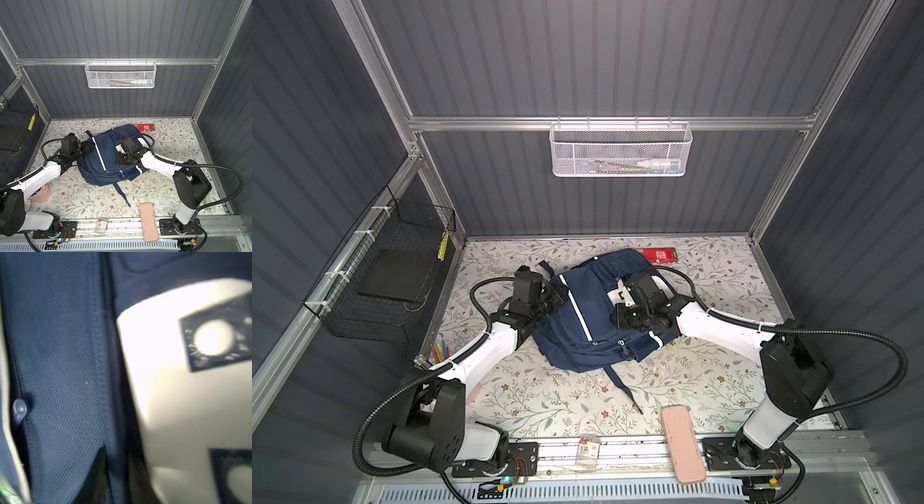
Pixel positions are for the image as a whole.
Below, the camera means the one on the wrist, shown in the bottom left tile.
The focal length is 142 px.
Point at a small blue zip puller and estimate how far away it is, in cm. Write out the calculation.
Pixel: (19, 410)
Edge pixels: (20, 398), (20, 423)
Size in pixels = 423 − 398 = 25 px
Actual size ≈ 1.9 cm
Depth = focal length × actual size ÷ size in pixels = 142 × 1.9 ÷ 25 = 10.8 cm
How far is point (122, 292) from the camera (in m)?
0.078
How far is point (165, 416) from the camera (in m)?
0.081
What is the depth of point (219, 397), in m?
0.069
